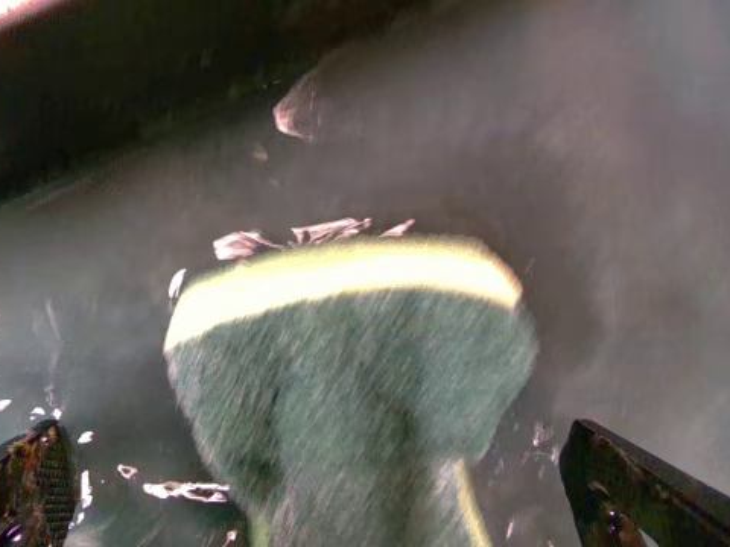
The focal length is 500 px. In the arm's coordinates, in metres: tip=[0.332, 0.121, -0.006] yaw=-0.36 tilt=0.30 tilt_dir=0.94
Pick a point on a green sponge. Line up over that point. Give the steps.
Green sponge: at (350, 344)
Going straight down, the gripper lands at: (313, 449)
Gap right in the picture ≈ 0.006 m
Gap up in the picture ≈ 0.025 m
Picture right, in the arm's axes = (cos(yaw), sin(yaw)) = (cos(-0.36), sin(-0.36)) = (0.936, -0.352)
Picture up, in the arm's axes = (-sin(yaw), cos(yaw)) = (0.352, 0.936)
Move = gap right × picture right + gap up × picture up = 0.006 × (0.936, -0.352) + 0.025 × (0.352, 0.936) = (0.014, 0.021) m
New position = tip + move = (0.332, 0.121) + (0.014, 0.021) = (0.346, 0.142) m
Length of the move = √(0.014² + 0.021²) = 0.025 m
Lined up before moving (within 0.02 m)? 0.025 ≥ 0.02, so no
